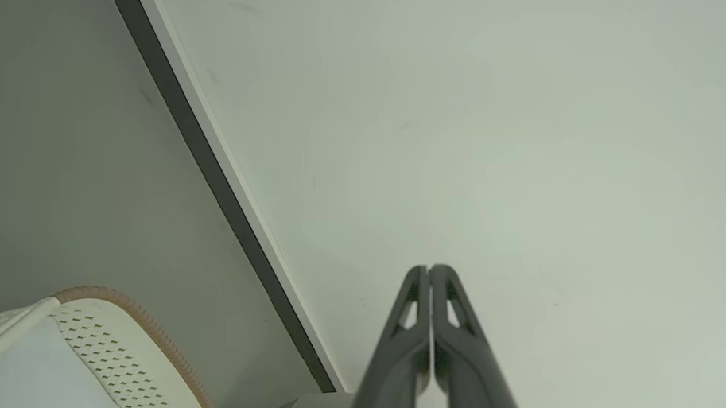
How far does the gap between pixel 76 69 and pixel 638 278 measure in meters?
0.95

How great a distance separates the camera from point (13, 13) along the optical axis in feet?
1.68

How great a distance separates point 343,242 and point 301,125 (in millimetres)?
231

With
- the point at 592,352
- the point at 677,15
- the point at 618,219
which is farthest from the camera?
the point at 592,352

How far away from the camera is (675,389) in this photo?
0.75 meters

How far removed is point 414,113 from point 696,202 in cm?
48.9

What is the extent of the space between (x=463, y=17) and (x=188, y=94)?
1.451 feet

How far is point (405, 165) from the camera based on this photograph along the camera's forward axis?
2.181ft

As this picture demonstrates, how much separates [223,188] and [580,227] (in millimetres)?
651

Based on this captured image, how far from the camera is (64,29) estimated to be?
1.862ft

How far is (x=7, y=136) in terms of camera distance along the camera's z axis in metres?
0.48

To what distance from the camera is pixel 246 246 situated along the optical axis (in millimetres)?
816

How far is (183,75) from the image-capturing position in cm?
66.9

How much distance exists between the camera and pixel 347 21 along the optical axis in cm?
58.4

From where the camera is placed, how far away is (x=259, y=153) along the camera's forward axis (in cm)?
71.6

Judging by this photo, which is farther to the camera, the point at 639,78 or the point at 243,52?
the point at 243,52

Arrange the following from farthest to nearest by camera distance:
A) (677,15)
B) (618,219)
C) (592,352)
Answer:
(592,352)
(618,219)
(677,15)

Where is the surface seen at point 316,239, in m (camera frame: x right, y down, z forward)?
(-0.089, 0.071, 0.776)

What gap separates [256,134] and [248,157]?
0.05 meters

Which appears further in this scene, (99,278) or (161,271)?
(161,271)

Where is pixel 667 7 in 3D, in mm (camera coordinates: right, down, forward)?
(397, -261, 472)

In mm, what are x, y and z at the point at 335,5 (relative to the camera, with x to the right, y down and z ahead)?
(-35, -276, 579)

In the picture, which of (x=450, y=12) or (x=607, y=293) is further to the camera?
(x=607, y=293)
